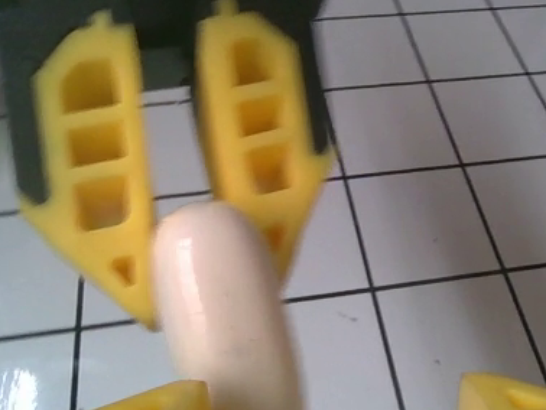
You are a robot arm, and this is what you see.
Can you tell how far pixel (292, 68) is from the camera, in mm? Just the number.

127

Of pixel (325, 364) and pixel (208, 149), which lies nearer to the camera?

pixel (208, 149)

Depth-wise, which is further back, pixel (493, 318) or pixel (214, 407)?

pixel (493, 318)

